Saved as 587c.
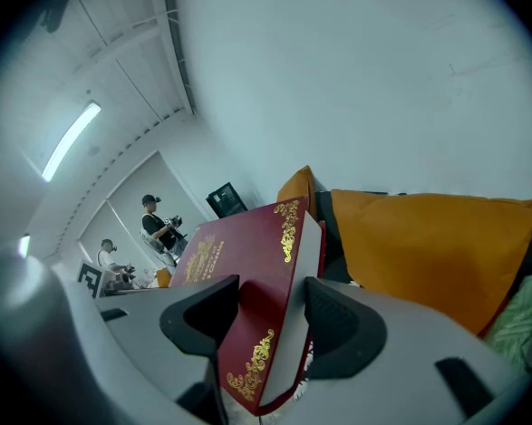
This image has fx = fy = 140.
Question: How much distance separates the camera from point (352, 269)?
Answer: about 43.4 centimeters

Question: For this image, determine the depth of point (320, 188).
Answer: about 73.0 centimeters

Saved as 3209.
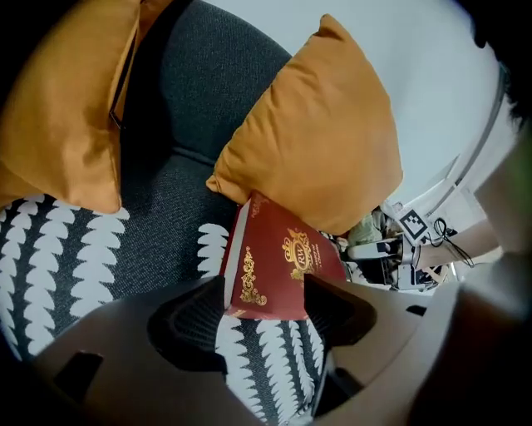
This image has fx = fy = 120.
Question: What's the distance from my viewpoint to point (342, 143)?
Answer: about 16.7 centimeters

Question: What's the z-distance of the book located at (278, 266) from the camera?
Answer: about 14.7 centimeters

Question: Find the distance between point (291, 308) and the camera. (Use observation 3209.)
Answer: about 12.4 centimeters

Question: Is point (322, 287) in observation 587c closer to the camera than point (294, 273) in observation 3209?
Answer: yes

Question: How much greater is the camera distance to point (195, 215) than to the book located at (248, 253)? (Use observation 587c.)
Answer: about 252.9 centimeters

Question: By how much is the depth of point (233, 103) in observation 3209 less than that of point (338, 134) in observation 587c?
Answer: 22.8 centimeters

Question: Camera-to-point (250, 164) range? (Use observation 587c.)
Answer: about 158.9 centimeters

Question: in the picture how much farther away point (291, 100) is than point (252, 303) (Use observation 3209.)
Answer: about 2.6 centimeters

